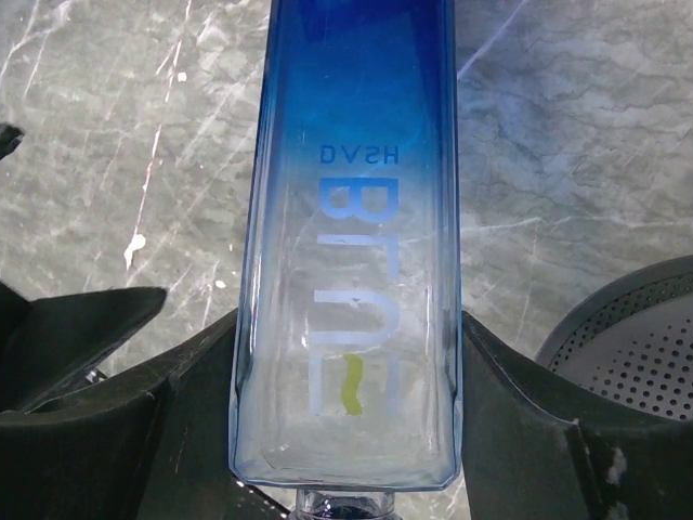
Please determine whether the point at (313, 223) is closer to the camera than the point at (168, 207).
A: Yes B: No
A: Yes
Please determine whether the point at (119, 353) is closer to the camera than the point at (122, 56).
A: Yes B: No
B: No
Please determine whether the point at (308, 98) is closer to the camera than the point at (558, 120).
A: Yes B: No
A: Yes
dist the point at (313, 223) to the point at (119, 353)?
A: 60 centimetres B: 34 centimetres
B: 34 centimetres
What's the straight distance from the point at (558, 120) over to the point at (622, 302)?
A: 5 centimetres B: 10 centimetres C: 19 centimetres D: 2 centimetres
B: 10 centimetres
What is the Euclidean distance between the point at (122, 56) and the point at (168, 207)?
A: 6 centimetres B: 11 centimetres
B: 11 centimetres
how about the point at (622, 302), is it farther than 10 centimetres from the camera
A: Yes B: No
A: Yes
